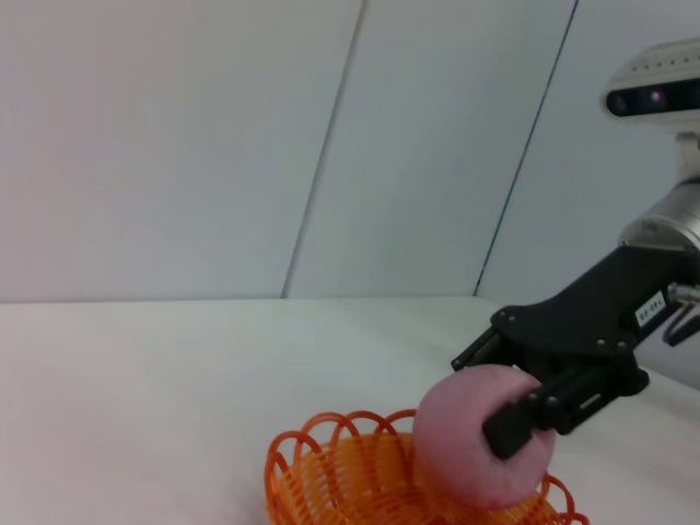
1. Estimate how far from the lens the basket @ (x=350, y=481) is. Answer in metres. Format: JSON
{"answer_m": 0.317}
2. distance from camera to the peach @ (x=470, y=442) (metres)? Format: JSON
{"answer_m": 0.280}
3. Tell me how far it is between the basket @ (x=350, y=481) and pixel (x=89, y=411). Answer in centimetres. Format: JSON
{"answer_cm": 14.2}
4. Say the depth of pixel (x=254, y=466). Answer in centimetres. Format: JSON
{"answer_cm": 34.3}
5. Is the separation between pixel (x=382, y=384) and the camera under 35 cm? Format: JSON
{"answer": false}
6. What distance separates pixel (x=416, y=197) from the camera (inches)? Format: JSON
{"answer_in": 28.8}
